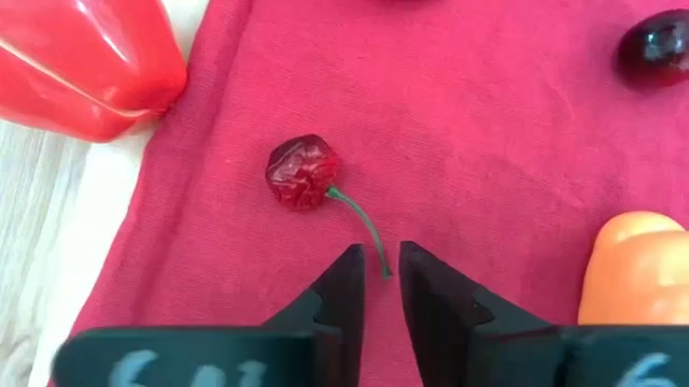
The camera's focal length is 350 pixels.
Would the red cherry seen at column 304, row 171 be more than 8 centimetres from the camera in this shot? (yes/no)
Yes
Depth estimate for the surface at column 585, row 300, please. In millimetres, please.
112
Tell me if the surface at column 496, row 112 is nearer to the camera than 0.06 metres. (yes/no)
No
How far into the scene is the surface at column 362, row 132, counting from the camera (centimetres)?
12.2
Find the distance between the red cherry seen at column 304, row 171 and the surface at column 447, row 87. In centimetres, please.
6.0
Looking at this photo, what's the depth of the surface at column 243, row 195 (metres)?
0.120
